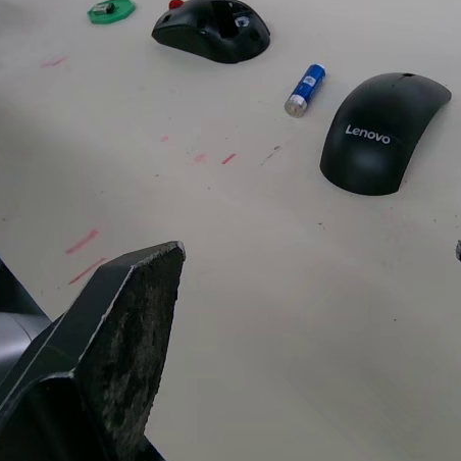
Q: Comparing closeness to the camera, which of these claims is accurate: the green disc is nearer or the battery at (306,89) is nearer?
A: The battery is nearer
Q: Scanning the photo from right to left, which object comes up first: the green disc or the computer mouse?
A: The computer mouse
Q: The battery at (306,89) would end up on which side, left or right, if the picture were turned through 180°?
A: Left
Q: If I stand where the camera is, which way do I move my hand to go from the computer mouse to the battery at (306,89), right or left?
A: Left
Q: For a time-of-flight sensor at the lens, would the battery at (306,89) or the green disc return its echo earlier? Answer the battery at (306,89) or the green disc.
A: The battery
